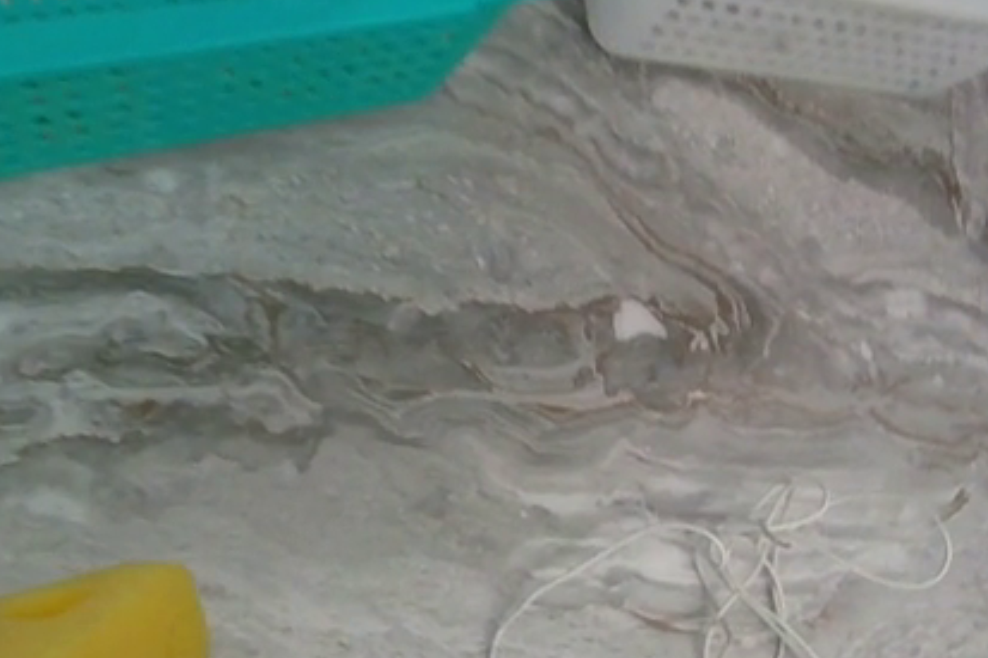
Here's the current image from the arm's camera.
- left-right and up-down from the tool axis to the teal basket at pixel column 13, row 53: left: 14.8cm, up: 2.2cm
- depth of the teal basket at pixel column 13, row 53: 21.9cm
